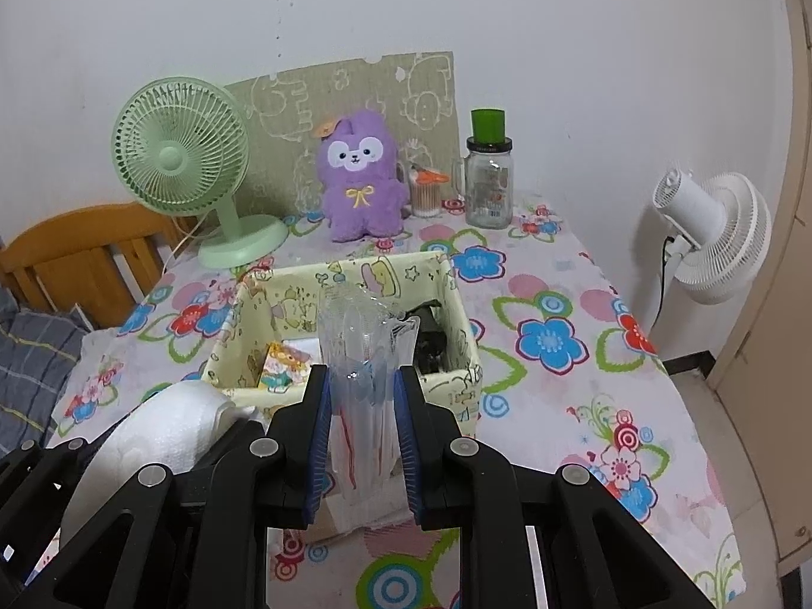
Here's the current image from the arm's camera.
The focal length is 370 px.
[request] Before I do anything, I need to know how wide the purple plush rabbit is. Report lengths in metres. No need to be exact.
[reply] 0.12m
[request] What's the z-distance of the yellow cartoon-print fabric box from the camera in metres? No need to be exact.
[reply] Roughly 0.36m.
